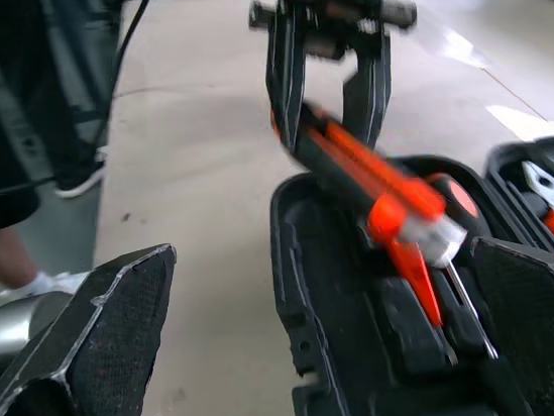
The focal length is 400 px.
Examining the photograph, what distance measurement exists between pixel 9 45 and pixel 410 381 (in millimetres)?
1129

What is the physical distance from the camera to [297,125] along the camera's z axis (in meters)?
0.202

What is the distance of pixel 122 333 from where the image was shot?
0.071 meters

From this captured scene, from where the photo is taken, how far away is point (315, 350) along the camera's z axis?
0.598ft

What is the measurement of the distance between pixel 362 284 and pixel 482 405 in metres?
0.080

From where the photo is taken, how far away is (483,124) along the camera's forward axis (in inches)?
13.58

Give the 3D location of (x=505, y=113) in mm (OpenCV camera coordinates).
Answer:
(208, -86, 356)

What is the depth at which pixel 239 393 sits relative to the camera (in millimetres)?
197

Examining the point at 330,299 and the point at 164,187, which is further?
the point at 164,187

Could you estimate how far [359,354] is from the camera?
19.4 centimetres

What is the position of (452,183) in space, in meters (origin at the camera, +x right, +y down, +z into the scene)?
(0.112, -0.016, 0.250)

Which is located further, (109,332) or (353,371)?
(353,371)

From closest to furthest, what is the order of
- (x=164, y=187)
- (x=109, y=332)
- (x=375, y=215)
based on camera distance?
(x=109, y=332) → (x=375, y=215) → (x=164, y=187)

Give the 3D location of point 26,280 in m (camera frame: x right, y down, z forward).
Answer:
(-0.593, 0.172, 0.944)

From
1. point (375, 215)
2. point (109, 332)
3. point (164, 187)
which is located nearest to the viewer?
point (109, 332)

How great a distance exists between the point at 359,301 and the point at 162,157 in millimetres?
204

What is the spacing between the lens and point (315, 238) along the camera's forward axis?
0.243 metres

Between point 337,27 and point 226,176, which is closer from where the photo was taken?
point 337,27

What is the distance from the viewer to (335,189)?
20.1cm

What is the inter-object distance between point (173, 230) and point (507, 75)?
0.370 metres

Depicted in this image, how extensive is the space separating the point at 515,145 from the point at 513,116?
0.338 feet

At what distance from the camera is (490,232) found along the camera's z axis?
0.771 feet

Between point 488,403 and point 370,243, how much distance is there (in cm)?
9.8
